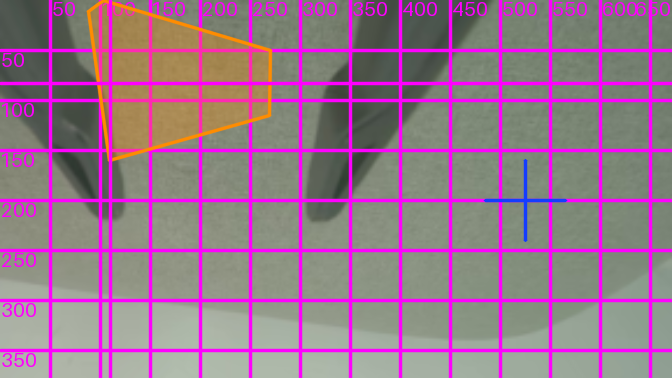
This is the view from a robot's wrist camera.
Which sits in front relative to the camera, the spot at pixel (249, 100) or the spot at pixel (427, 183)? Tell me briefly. Pretty sure it's the spot at pixel (249, 100).
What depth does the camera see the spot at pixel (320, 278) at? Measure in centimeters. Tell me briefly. 38.3 cm, roughly.
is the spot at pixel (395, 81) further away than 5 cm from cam yes
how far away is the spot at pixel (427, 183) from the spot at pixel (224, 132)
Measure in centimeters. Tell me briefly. About 12.4 cm apart.
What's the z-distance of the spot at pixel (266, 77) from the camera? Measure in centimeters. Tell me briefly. The depth is 22.5 cm.
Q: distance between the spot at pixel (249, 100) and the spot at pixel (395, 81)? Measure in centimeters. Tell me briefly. Best guess: 16.8 cm.
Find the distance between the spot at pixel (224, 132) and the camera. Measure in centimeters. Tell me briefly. It's roughly 24.7 cm from the lens.
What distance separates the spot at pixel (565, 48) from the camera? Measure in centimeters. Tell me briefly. Estimated at 22.8 cm.
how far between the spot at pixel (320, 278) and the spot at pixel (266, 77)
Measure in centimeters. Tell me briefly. I get 20.6 cm.
